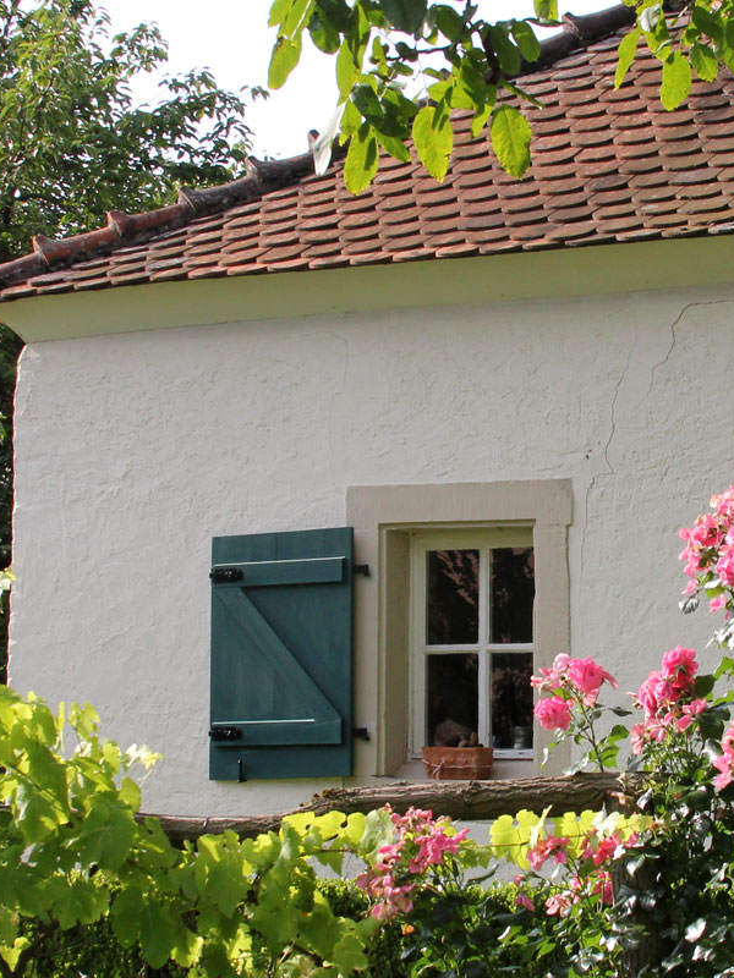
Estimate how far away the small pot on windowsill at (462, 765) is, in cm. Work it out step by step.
Endpoints: (423, 763), (493, 762)
Real size ≈ 31.7 cm
Size in the image = √((493 − 423)² + (763 − 762)²) = 70 px
Focal length ≈ 1660 px
Distance from the camera = focal length × real size ÷ size in the image = 1660 × 31.7 ÷ 70 = 751.7 cm
